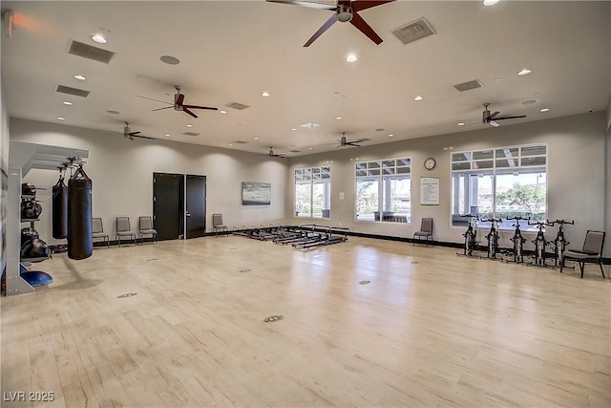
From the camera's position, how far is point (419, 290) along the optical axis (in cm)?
473

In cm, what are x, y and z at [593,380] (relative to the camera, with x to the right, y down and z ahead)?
(240, 147, 240)

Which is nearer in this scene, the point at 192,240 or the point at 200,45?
the point at 200,45

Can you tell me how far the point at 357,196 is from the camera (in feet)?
39.8

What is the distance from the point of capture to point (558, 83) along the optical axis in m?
5.22

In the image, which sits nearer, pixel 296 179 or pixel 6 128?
pixel 6 128

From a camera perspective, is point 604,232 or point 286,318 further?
point 604,232

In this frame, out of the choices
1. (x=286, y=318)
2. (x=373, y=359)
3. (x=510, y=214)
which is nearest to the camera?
(x=373, y=359)

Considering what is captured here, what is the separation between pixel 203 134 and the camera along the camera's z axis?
9609mm

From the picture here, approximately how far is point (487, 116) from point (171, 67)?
643 centimetres

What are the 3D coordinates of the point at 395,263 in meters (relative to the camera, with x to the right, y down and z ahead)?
(2.15, 1.41, 6.88)

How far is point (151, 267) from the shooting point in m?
6.36

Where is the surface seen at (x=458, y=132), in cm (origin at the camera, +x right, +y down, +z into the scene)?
(488, -228, 917)

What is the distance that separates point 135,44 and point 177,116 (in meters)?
3.64

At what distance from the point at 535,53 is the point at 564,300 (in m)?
3.67

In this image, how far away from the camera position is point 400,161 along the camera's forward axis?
1078 cm

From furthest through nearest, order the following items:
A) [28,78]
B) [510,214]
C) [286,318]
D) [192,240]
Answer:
[192,240] → [510,214] → [28,78] → [286,318]

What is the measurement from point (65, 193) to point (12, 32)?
290 cm

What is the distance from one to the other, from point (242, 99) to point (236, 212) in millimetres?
7047

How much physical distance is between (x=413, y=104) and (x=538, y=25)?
2.96m

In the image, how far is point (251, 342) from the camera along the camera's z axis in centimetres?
299

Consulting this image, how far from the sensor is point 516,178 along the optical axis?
8.20m

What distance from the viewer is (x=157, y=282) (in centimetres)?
518
